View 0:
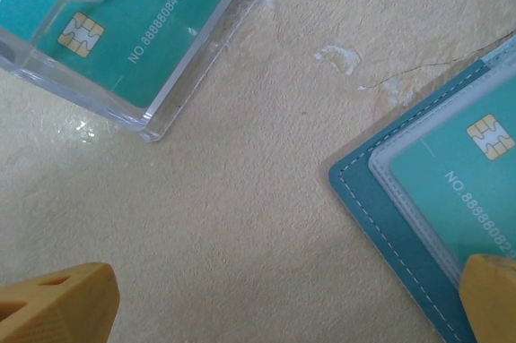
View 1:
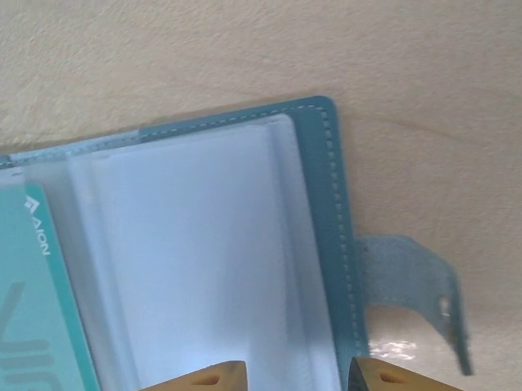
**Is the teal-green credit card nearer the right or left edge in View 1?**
left

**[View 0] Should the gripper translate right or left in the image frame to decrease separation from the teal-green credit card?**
right

